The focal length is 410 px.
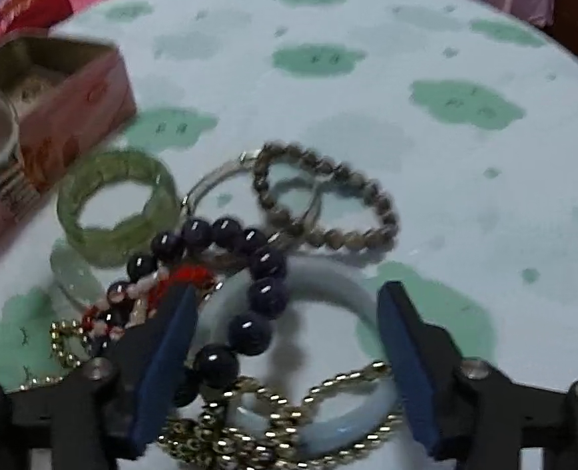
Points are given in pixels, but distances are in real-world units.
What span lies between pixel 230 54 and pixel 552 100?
0.233 metres

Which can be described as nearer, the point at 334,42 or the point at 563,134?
the point at 563,134

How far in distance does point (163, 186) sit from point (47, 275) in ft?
0.239

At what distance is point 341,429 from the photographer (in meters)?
0.113

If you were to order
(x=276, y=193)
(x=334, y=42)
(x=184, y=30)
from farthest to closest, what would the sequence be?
(x=184, y=30) → (x=334, y=42) → (x=276, y=193)

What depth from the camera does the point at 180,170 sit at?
210 millimetres

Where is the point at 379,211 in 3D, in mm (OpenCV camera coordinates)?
(40, -10, 178)

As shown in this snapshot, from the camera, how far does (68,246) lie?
18.2 cm

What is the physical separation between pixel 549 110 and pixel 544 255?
0.379 ft

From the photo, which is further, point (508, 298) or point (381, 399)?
point (508, 298)

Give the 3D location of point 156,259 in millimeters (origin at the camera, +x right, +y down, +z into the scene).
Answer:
(-55, 11, 166)

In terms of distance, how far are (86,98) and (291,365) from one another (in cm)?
18.7

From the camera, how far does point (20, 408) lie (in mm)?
68

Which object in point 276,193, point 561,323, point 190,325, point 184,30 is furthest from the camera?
point 184,30

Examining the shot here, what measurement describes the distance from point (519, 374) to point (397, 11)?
30.2 centimetres

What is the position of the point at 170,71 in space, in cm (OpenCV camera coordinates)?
(-8.9, -12.0, 27.8)

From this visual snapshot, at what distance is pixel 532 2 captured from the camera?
1073 mm

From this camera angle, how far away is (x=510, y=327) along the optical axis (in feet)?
0.449

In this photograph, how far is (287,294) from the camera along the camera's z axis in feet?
0.426

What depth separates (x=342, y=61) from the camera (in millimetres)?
263

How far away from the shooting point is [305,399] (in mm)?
128

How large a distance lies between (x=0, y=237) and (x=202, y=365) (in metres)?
0.156

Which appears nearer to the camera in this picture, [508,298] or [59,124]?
[508,298]
